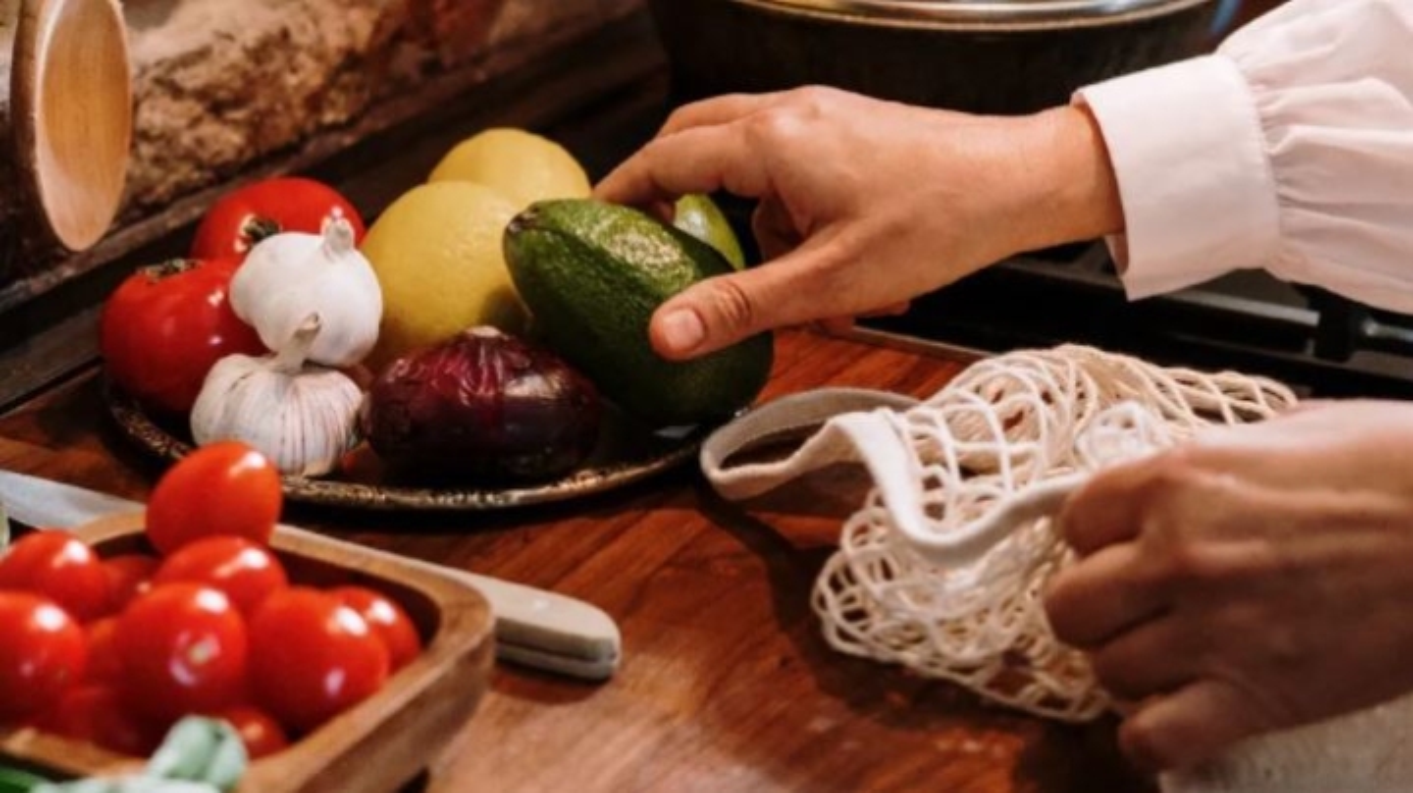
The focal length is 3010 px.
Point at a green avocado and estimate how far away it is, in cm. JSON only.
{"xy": [617, 307], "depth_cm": 111.4}
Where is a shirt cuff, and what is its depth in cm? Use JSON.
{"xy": [1186, 173], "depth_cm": 118.1}
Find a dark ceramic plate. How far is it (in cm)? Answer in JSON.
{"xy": [387, 491], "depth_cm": 107.9}
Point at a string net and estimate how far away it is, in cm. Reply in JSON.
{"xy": [990, 468], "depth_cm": 105.2}
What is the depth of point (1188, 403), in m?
1.079
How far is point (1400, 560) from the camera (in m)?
0.920
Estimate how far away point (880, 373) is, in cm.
120.5
